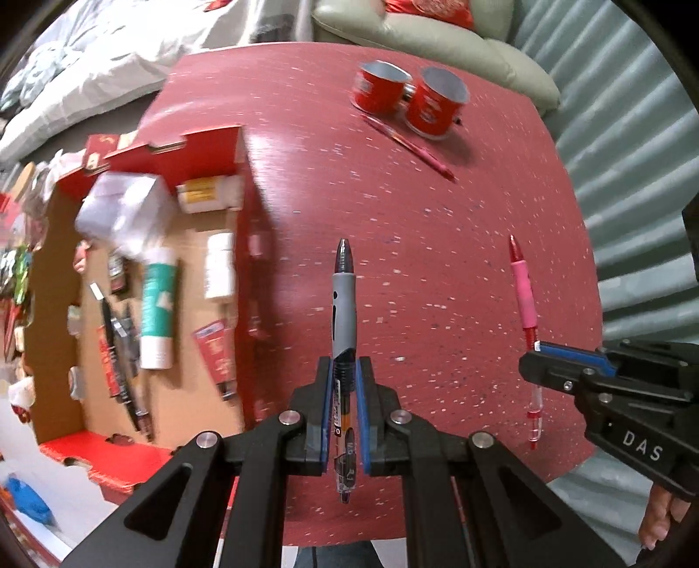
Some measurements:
Which has the lower depth value, point column 486, row 131 or point column 572, row 341?
point column 572, row 341
Camera-to-point column 404, row 169 range?
28.7 centimeters
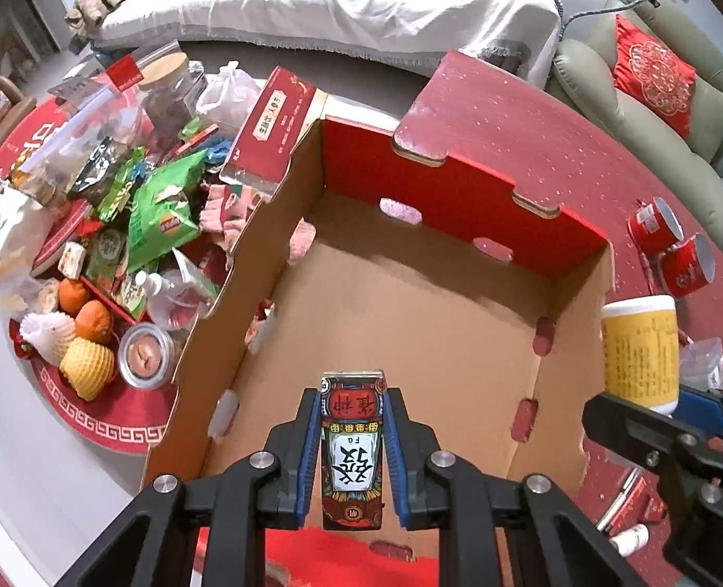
Which has the lower depth value, point column 460, row 219 or point column 280, row 509?
point column 280, row 509
Camera-to-point column 533, row 193 range?
31.2 centimeters
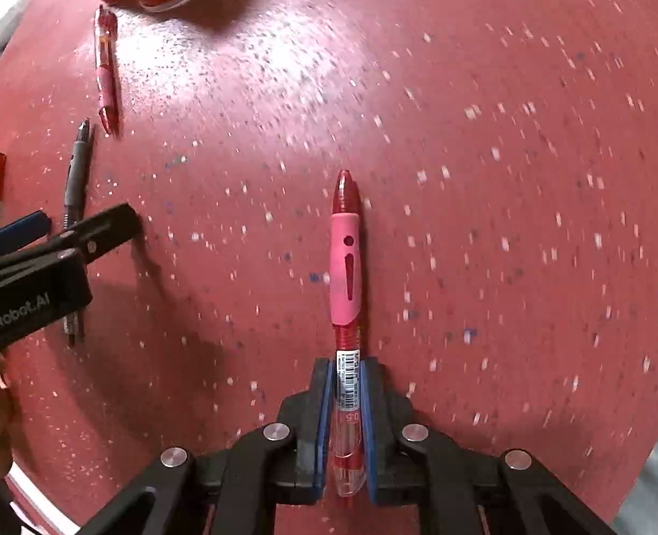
Which has the lower depth value, point column 148, row 272 or point column 348, row 395?
point column 348, row 395
Camera-to-point column 349, row 302 range?
11.6 centimeters
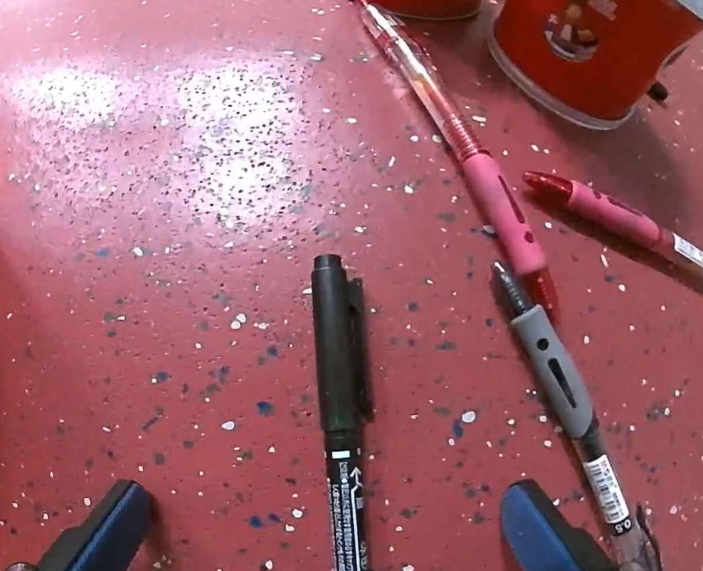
Which has the lower depth value, point column 71, row 331 or point column 642, row 197?
point column 71, row 331
Camera-to-point column 567, row 542 range?
6.8 centimeters
